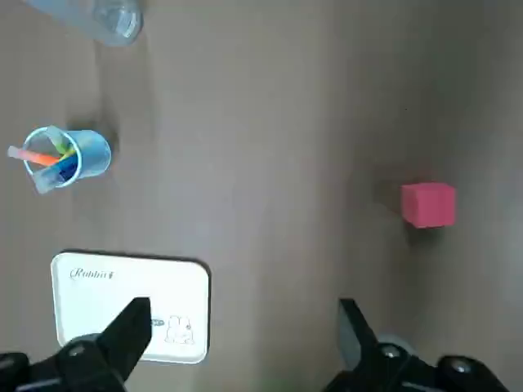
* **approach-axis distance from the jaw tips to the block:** 0.352m
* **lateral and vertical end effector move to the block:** 0.264m to the right, then 0.004m up
